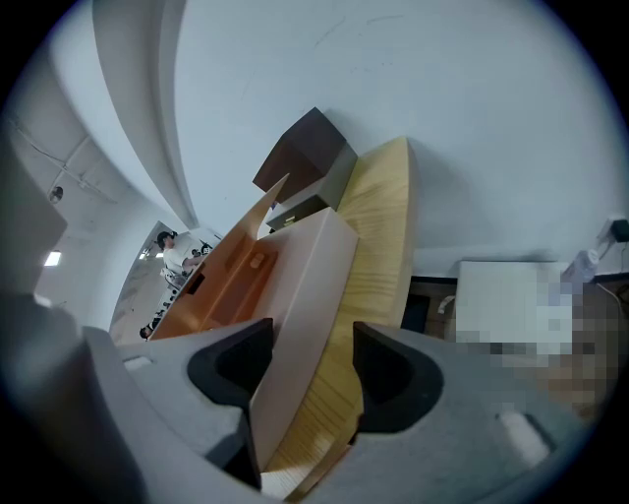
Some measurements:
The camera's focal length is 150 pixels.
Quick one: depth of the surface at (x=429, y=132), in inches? 7.5 in.
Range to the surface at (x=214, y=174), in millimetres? 621 mm.
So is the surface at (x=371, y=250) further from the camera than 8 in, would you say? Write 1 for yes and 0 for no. 0
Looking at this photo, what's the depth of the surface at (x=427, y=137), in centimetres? 20.0 cm.
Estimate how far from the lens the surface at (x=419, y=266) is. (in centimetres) 59.1 cm.
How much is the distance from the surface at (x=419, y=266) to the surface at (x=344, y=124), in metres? 0.628 m.
